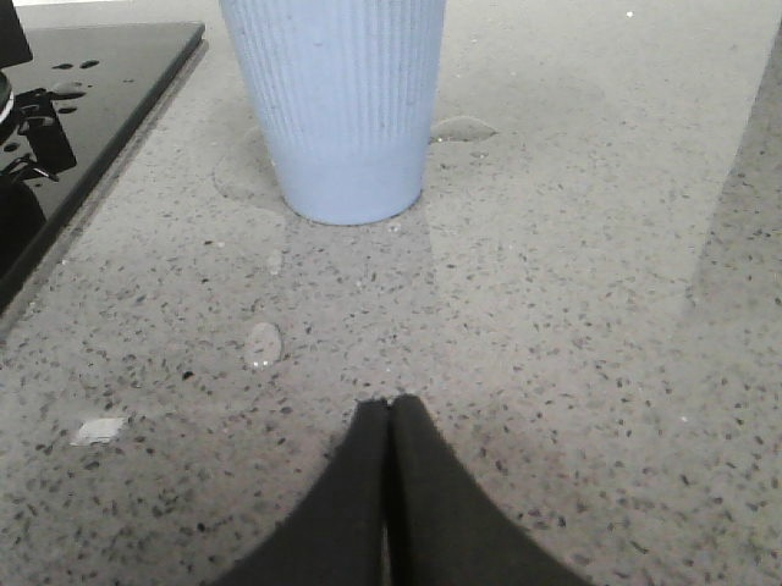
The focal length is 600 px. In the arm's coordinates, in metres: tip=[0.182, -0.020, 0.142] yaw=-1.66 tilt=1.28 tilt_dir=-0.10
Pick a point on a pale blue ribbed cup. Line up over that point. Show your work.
Pale blue ribbed cup: at (343, 110)
Going straight down, the gripper lands at: (401, 542)
Error right in the image ≈ -0.017 m
Error up in the image ≈ 0.109 m
Image right, in the arm's axes = (cos(yaw), sin(yaw)) = (cos(-1.66), sin(-1.66)) = (-0.089, -0.996)
Image up, in the arm's axes = (-sin(yaw), cos(yaw)) = (0.996, -0.089)
Move = error right * image right + error up * image up = -0.017 * (-0.089, -0.996) + 0.109 * (0.996, -0.089) = (0.110, 0.007) m
New position = tip + move = (0.182, -0.020) + (0.110, 0.007) = (0.292, -0.013) m
Distance to move = sqrt(0.110^2 + 0.007^2) = 0.110 m
Lined up to begin with (within 0.02 m)? 0.110 >= 0.02, so no
